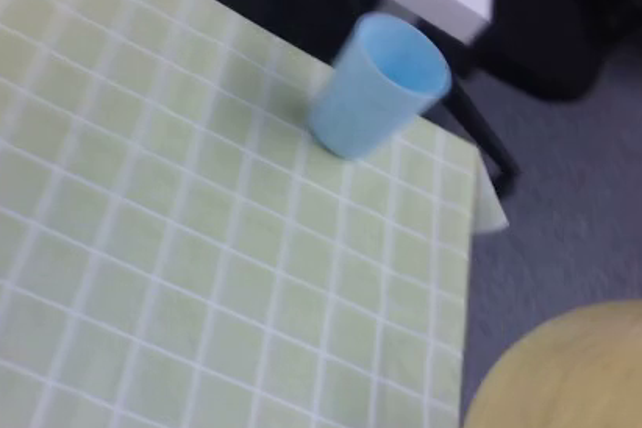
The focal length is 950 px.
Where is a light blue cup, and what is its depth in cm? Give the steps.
Pixel: (377, 85)
Edge pixels: (318, 141), (424, 35)
Size in the image = √((424 - 318)² + (141 - 35)²) = 150 px
Real size ≈ 11.6 cm
Depth = focal length × real size / size in the image = 950 × 11.6 / 150 = 73.5 cm
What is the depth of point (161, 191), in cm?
67.4
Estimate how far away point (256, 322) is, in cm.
64.1
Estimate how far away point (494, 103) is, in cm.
278.4
